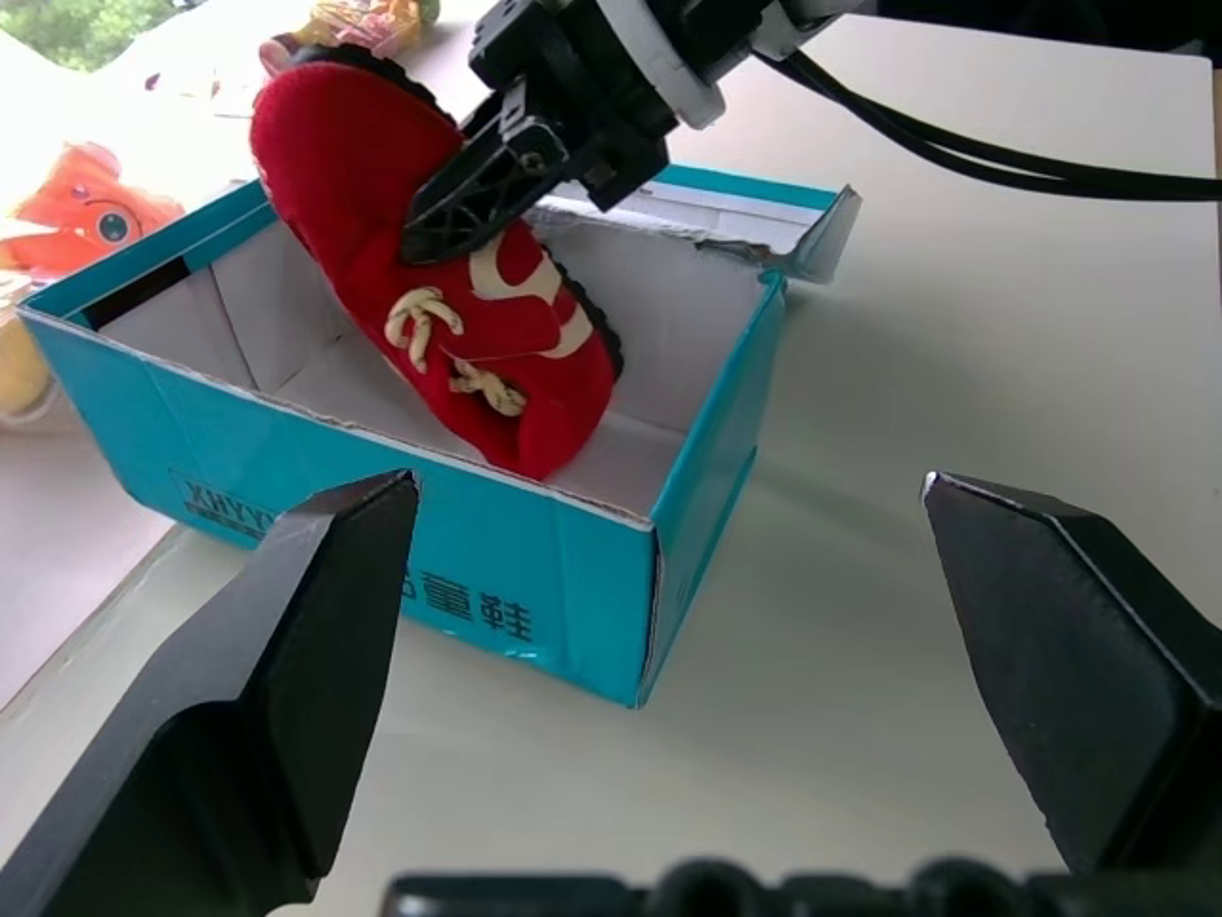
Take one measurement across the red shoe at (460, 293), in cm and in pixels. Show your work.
True size ≈ 15.1 cm
Endpoints: (287, 71), (580, 448)
Size in pixels = sqrt((580 - 287)^2 + (448 - 71)^2) = 477 px
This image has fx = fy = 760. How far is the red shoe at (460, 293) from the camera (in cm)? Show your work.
Distance = focal length * true size / size in pixels = 760 * 15.1 / 477 = 24.1 cm
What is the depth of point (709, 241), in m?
0.258
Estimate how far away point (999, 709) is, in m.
0.085
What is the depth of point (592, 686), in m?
0.224
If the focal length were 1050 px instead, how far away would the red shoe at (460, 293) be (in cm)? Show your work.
Distance = focal length * true size / size in pixels = 1050 * 15.1 / 477 = 33.2 cm
